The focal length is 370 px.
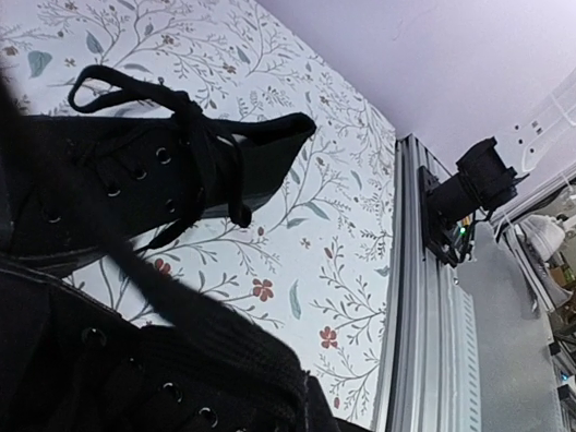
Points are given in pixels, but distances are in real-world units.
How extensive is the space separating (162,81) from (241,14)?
26.6 cm

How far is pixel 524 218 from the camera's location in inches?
28.14

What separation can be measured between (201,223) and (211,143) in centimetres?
7.5

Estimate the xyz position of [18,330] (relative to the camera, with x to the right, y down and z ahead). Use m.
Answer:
(-0.088, 0.038, 0.096)

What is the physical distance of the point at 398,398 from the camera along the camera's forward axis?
273 mm

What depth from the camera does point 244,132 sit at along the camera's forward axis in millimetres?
233

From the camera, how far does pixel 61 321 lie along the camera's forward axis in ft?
0.353

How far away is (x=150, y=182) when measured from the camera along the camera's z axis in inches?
6.96

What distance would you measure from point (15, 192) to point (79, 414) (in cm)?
9.2

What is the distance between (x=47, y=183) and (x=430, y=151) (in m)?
0.685

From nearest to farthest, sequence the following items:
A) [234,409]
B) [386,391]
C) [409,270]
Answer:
[234,409] → [386,391] → [409,270]

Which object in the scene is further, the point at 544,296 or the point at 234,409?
the point at 544,296

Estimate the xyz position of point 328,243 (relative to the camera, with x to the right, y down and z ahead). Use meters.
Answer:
(0.036, 0.024, 0.324)

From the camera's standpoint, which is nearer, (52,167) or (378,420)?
(52,167)

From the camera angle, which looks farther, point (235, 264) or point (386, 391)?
point (386, 391)

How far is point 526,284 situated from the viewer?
0.722 meters

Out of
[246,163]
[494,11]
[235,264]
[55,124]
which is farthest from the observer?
[494,11]

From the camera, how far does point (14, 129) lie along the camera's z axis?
0.139 m

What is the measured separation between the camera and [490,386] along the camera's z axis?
379 mm

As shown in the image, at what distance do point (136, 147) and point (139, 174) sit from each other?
0.045 ft

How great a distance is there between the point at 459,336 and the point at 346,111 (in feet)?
1.123

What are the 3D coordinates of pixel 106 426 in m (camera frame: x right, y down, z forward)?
(-0.059, 0.069, 0.099)

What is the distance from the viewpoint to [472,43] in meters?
0.545
